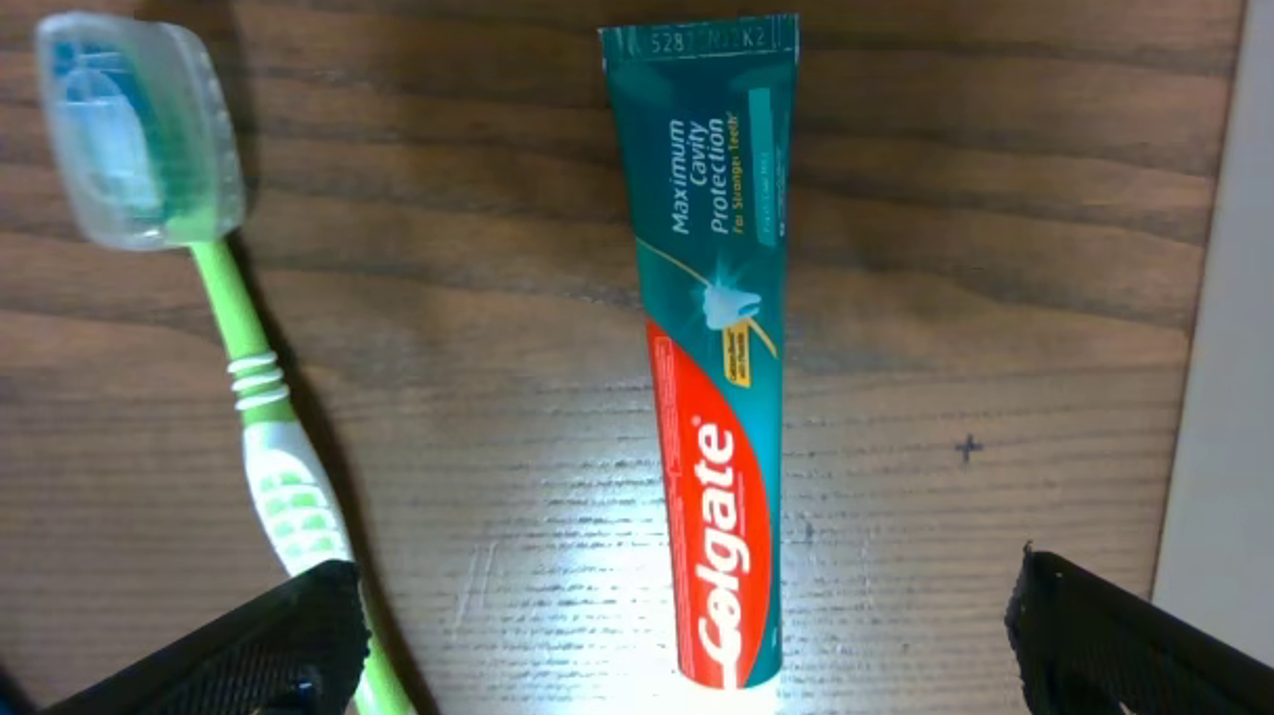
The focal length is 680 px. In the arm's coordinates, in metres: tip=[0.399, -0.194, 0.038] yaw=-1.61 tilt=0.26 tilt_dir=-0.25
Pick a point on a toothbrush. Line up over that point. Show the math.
Toothbrush: pixel (132, 97)
Spot straight below the gripper: (659, 498)
Offset right in the image ≈ -0.081 m
Offset up in the image ≈ 0.069 m
Image right, in the arm's axes = (cos(yaw), sin(yaw)) = (cos(-1.61), sin(-1.61)) = (-0.039, -0.999)
Image up, in the arm's axes = (-sin(yaw), cos(yaw)) = (0.999, -0.039)
Move = offset right × image right + offset up × image up = -0.081 × (-0.039, -0.999) + 0.069 × (0.999, -0.039) = (0.072, 0.078) m
Target = tip + move = (0.399, -0.194) + (0.072, 0.078) = (0.471, -0.116) m
Length of the move = √(0.072² + 0.078²) = 0.106 m
Already lined up (within 0.02 m)? 0.106 ≥ 0.02, so no
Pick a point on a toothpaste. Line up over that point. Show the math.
Toothpaste: pixel (703, 72)
Spot straight below the gripper: (659, 498)
Offset right in the image ≈ 0.007 m
Offset up in the image ≈ 0.075 m
Image right, in the arm's axes = (cos(yaw), sin(yaw)) = (cos(-1.61), sin(-1.61)) = (-0.039, -0.999)
Image up, in the arm's axes = (-sin(yaw), cos(yaw)) = (0.999, -0.039)
Move = offset right × image right + offset up × image up = 0.007 × (-0.039, -0.999) + 0.075 × (0.999, -0.039) = (0.075, -0.010) m
Target = tip + move = (0.399, -0.194) + (0.075, -0.010) = (0.474, -0.204) m
Length of the move = √(0.075² + (-0.010)²) = 0.076 m
Already lined up (within 0.02 m)? 0.076 ≥ 0.02, so no
